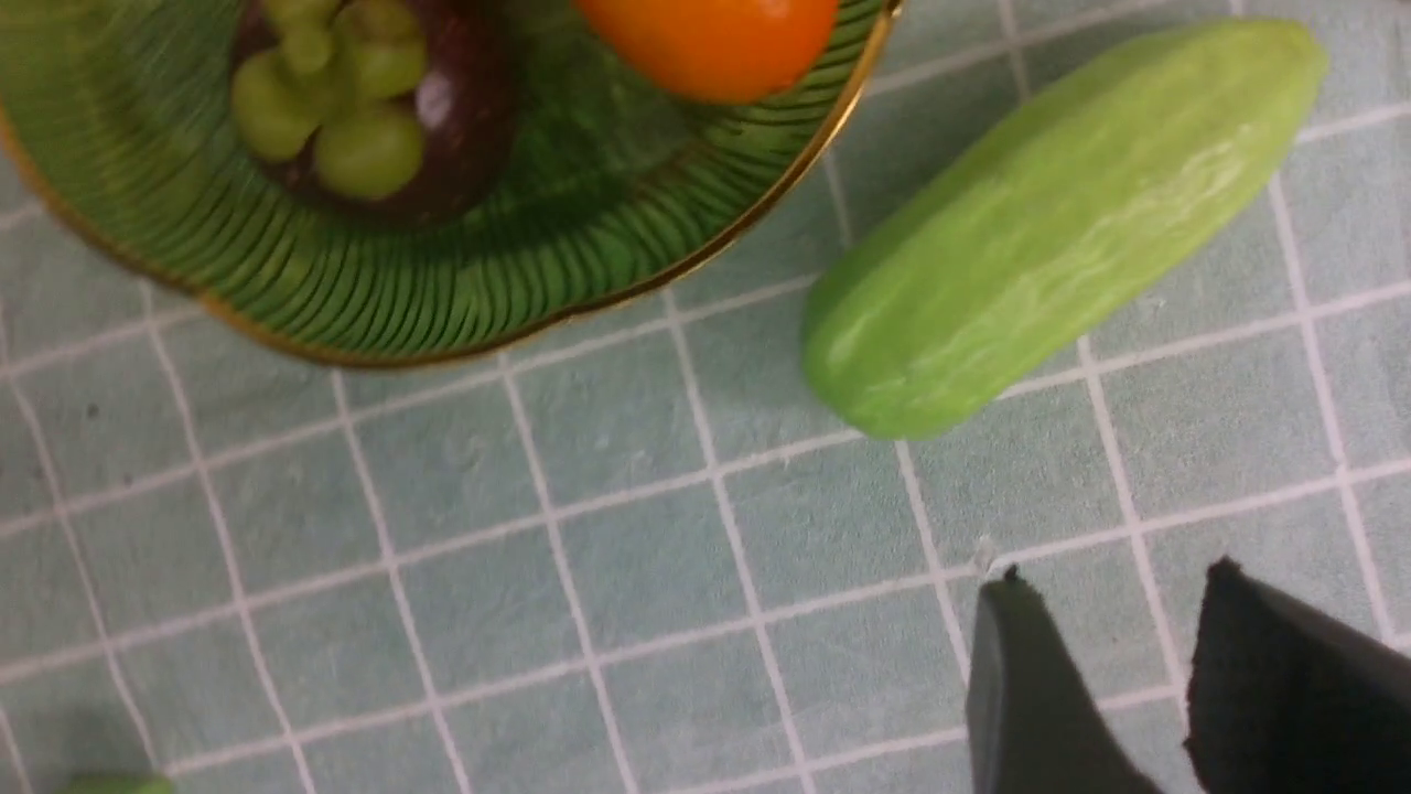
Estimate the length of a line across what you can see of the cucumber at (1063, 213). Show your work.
Physical size: about 4.5 cm
Opposite edges: (997, 125), (1128, 300)
Size in pixels = sqrt((1128 - 997)^2 + (300 - 125)^2) = 219 px
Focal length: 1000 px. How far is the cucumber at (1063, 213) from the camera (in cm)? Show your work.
Distance = focal length * physical size / size in pixels = 1000 * 4.5 / 219 = 20.5 cm
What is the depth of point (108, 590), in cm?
29.9
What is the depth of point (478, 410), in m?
0.27
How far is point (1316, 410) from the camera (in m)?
0.23
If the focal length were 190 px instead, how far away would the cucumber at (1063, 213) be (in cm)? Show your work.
Distance = focal length * physical size / size in pixels = 190 * 4.5 / 219 = 3.9 cm
